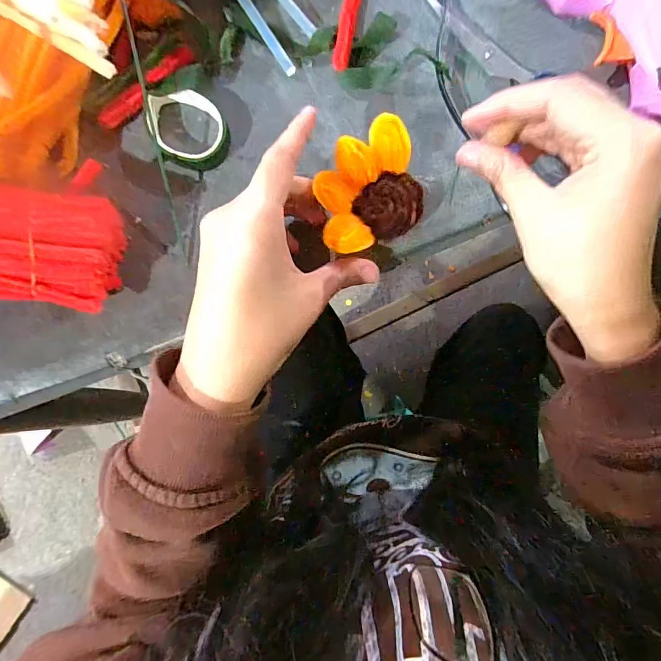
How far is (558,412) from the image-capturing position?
25.6 centimetres

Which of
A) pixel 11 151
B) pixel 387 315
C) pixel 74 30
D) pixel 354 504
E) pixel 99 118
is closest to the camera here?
pixel 74 30

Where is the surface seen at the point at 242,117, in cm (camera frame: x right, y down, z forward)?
(-5.6, -14.0, 28.7)

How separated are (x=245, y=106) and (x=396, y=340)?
0.77 m

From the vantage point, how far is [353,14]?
0.936ft

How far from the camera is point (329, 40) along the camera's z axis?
0.29 meters

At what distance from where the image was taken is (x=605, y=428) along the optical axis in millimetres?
223

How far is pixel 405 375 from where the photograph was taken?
1012 mm

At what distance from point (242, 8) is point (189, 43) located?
4.3 cm

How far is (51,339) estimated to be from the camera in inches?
10.33

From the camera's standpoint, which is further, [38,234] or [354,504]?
[354,504]

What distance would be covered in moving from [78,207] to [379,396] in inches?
32.84

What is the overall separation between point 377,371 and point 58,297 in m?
0.81

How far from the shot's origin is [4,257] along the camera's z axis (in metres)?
0.24

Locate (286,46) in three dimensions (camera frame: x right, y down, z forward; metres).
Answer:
(-0.027, -0.190, 0.292)

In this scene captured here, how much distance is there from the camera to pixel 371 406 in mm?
994

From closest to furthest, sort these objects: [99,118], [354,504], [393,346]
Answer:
[99,118], [354,504], [393,346]

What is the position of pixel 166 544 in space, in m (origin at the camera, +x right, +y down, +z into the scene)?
(-0.088, 0.119, 0.235)

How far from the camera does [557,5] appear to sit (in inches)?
10.80

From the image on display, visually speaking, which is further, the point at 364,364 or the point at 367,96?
the point at 364,364

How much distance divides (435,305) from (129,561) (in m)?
0.88

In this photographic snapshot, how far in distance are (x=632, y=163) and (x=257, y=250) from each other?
0.17 meters
